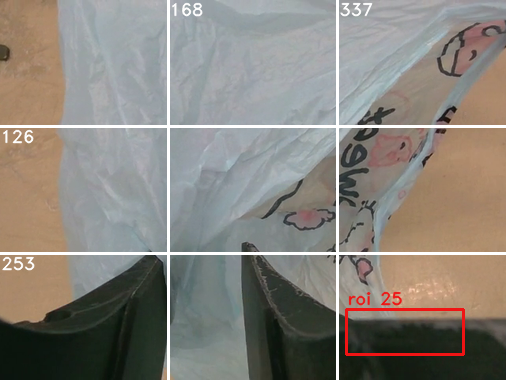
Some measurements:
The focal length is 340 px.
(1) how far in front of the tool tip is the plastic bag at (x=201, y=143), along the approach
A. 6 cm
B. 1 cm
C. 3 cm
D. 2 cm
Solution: C.
